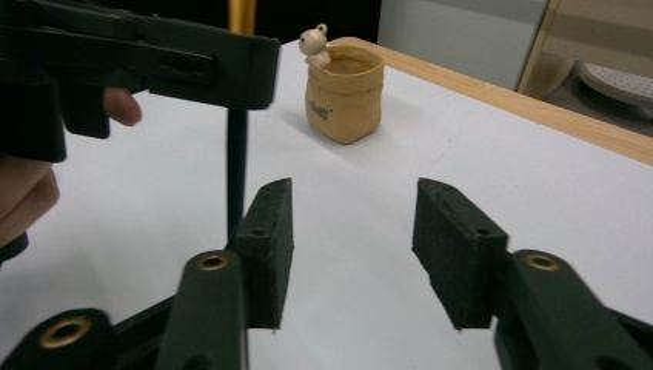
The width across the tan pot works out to 7 cm.
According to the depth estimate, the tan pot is 31 cm from the camera.
